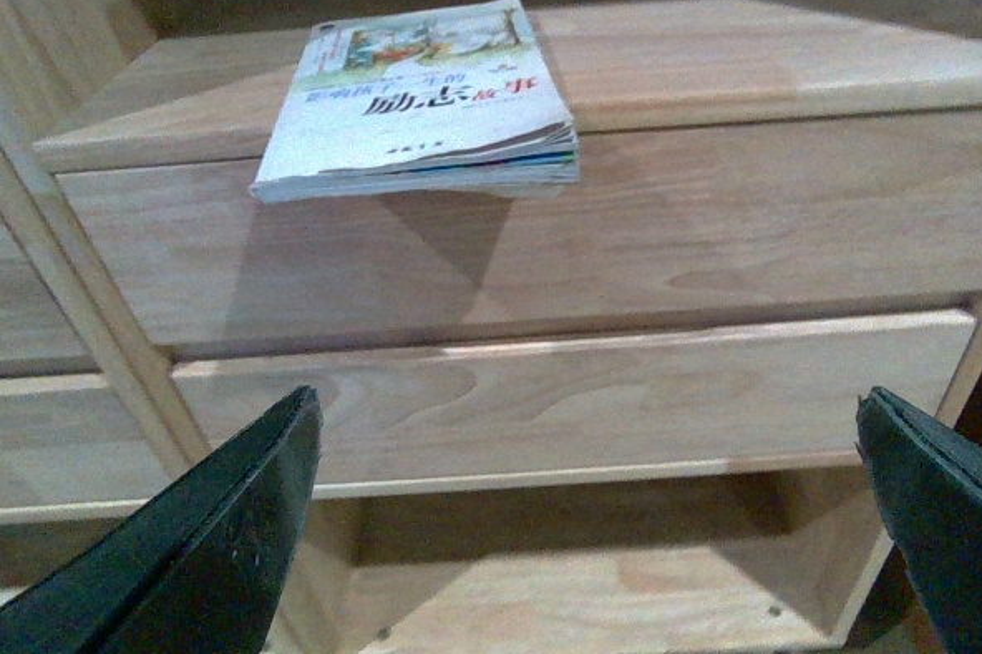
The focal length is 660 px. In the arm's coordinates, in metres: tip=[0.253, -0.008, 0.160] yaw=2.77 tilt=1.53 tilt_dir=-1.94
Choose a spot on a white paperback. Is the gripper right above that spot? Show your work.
White paperback: at (422, 90)
Going straight down, the gripper lands at: (595, 647)
Offset right in the picture ≈ -0.066 m
Offset up in the picture ≈ 0.258 m
Picture right, in the arm's axes = (cos(yaw), sin(yaw)) = (cos(2.77), sin(2.77)) = (-0.932, 0.363)
Picture up, in the arm's axes = (-sin(yaw), cos(yaw)) = (-0.363, -0.932)
Move = offset right × picture right + offset up × picture up = -0.066 × (-0.932, 0.363) + 0.258 × (-0.363, -0.932) = (-0.032, -0.264) m
New position = tip + move = (0.253, -0.008) + (-0.032, -0.264) = (0.221, -0.272) m
Distance to move = √((-0.032)² + (-0.264)²) = 0.266 m
Lined up (within 0.02 m)? 0.266 ≥ 0.02, so no
